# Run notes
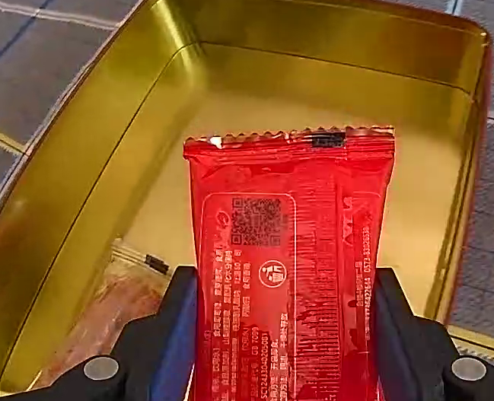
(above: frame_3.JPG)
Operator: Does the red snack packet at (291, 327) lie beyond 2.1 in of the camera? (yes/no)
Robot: Yes
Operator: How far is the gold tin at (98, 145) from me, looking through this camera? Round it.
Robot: About 9 in
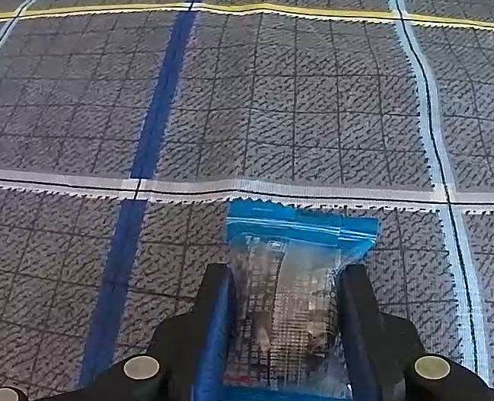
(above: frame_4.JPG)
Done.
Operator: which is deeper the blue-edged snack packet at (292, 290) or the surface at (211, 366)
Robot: The blue-edged snack packet at (292, 290)
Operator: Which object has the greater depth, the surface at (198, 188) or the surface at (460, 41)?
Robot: The surface at (460, 41)
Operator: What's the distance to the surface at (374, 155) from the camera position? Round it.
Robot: About 6 in
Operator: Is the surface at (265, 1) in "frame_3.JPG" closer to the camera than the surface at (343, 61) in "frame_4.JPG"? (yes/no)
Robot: No
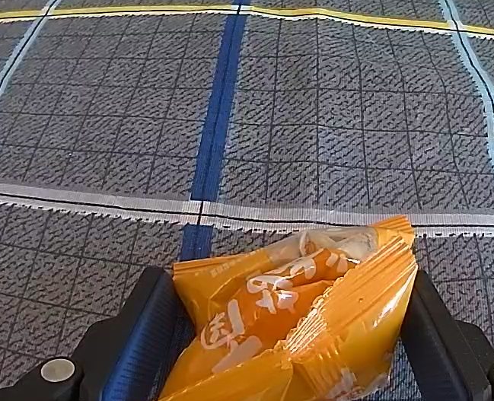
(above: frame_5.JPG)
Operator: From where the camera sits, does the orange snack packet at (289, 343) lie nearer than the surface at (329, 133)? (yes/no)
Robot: Yes
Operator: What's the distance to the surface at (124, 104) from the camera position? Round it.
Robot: About 7 in
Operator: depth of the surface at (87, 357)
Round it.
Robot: About 3 in
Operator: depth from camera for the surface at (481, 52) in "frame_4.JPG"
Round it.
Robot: About 7 in
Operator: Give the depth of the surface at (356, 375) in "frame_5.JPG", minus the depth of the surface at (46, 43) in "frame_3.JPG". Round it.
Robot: -9 in
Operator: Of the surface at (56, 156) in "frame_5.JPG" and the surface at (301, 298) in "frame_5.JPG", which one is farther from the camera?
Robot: The surface at (56, 156) in "frame_5.JPG"
